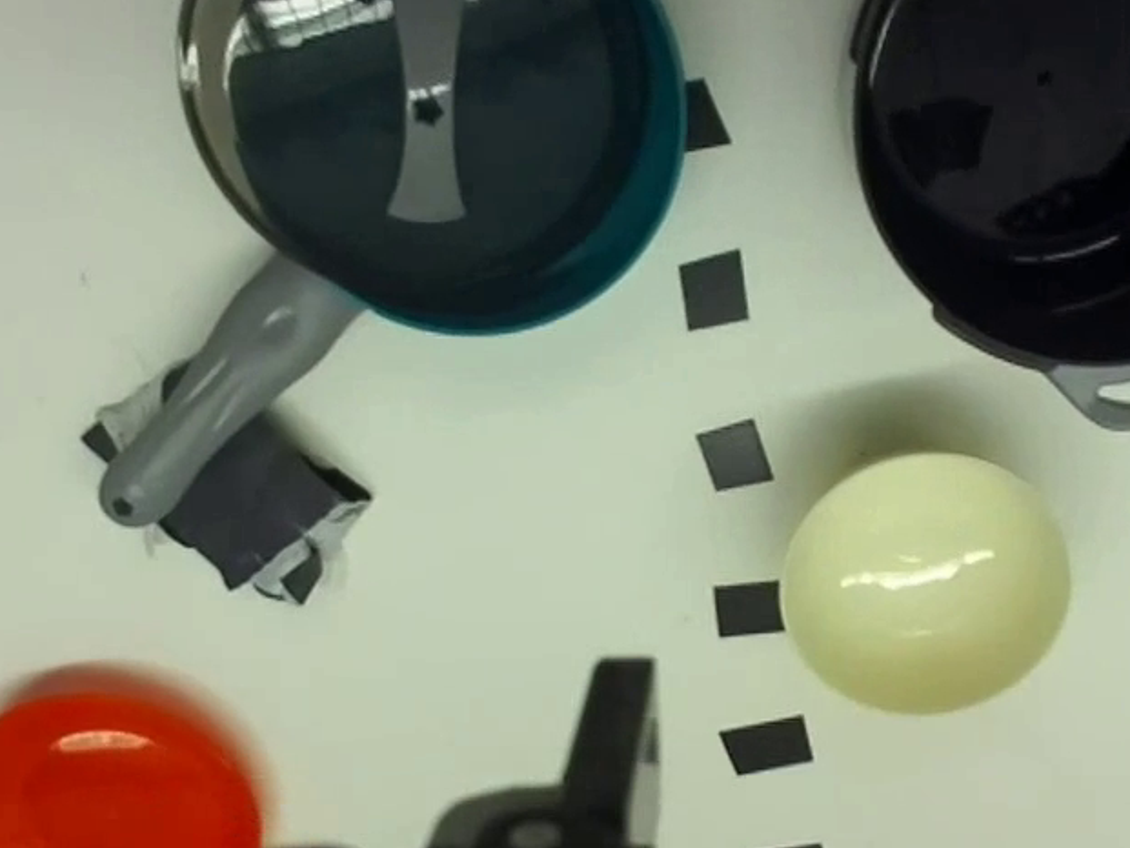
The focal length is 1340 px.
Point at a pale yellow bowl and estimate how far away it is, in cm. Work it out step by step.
Location: (925, 583)
Endpoints: (779, 583), (1070, 583)
Size in the image = 1070 − 779 = 291 px
Actual size ≈ 8.3 cm
Distance from the camera = focal length × actual size / size in the image = 1340 × 8.3 / 291 = 38.2 cm
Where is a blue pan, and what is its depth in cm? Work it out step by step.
Location: (634, 217)
Endpoints: (213, 180), (640, 253)
Size in the image = √((640 − 213)² + (253 − 180)²) = 433 px
Actual size ≈ 11.0 cm
Distance from the camera = focal length × actual size / size in the image = 1340 × 11.0 / 433 = 34.0 cm
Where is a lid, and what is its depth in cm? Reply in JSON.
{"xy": [426, 91], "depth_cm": 33.6}
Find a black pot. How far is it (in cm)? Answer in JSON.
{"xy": [1109, 73], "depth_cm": 34.9}
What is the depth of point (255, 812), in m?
0.441
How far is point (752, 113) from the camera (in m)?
0.358
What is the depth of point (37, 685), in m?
0.425
